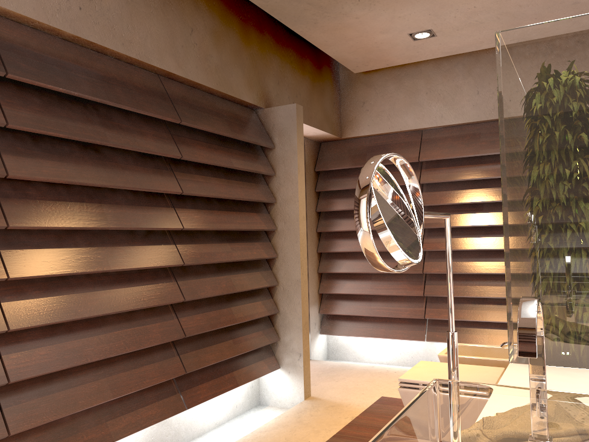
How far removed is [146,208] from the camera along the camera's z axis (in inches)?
105

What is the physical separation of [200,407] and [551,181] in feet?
7.58

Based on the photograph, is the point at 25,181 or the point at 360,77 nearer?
the point at 25,181

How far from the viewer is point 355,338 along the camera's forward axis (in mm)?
4955

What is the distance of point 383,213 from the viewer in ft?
2.50

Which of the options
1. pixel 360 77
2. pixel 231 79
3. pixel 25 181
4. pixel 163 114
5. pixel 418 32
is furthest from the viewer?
pixel 360 77

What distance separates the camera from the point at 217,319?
3091mm

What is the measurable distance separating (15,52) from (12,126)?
0.32 metres

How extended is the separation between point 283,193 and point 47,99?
1.76m

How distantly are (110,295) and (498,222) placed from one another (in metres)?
3.06

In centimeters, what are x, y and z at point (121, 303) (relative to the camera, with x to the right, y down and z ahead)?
(-79, 38, 245)

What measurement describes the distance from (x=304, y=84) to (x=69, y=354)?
2874 mm

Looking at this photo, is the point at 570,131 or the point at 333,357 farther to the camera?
the point at 333,357

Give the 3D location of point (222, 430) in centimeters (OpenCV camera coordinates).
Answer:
(-44, 127, 323)

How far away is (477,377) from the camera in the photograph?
2236 mm

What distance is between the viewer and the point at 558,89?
6.08 ft

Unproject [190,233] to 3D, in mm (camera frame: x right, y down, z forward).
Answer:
(-589, 71, 3014)

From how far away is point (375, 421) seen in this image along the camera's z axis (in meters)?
3.12

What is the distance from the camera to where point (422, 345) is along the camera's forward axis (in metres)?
4.66

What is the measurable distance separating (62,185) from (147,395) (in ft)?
3.63

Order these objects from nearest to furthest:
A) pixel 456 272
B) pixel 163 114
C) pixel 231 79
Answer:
pixel 163 114
pixel 231 79
pixel 456 272

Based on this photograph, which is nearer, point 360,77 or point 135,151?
point 135,151

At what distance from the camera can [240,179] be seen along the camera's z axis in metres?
3.45
